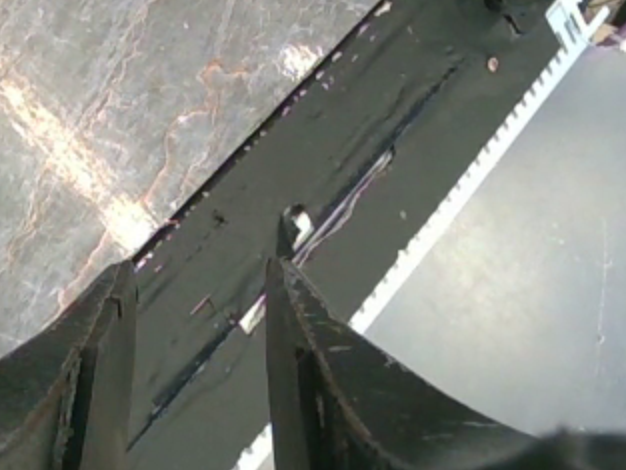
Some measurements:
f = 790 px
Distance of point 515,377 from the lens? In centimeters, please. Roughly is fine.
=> Maybe 53 centimeters.
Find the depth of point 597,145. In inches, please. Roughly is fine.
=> It's roughly 22 inches from the lens.
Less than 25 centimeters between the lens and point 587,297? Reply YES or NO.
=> NO
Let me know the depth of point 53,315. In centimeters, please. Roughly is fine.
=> It's 34 centimeters away.
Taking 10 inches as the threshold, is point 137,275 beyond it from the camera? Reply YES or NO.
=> YES
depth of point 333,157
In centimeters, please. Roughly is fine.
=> The depth is 42 centimeters.
